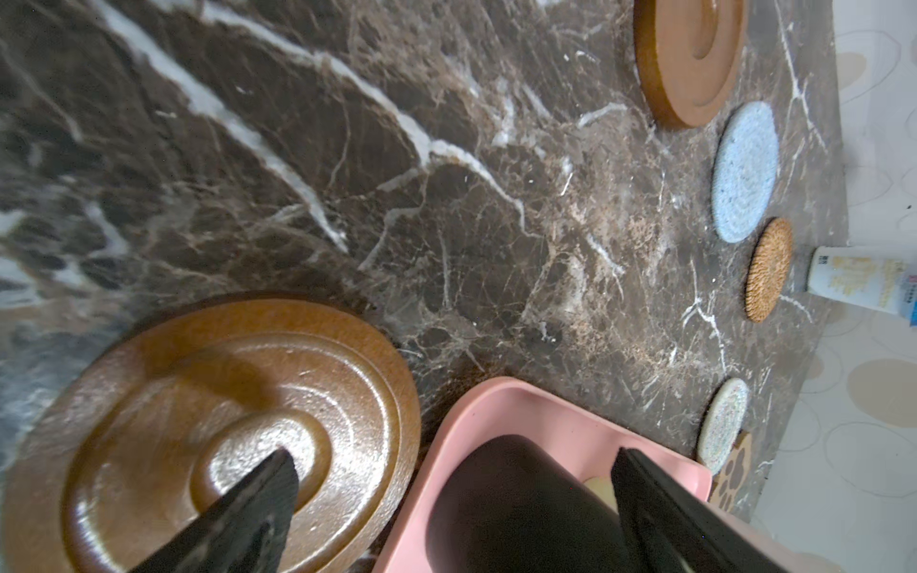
Question: Which half, bottom or top, does the blue-grey crochet coaster near (750, 146) occupy after the frame is given a three-quarter turn anticlockwise?
Answer: bottom

Question: Would telling the robot to swing its gripper rightward in the camera frame send it toward it or away from it, with respect to the brown disc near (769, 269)?
Answer: toward it

Question: Was the camera aimed too far right to have the brown disc centred?
Answer: no

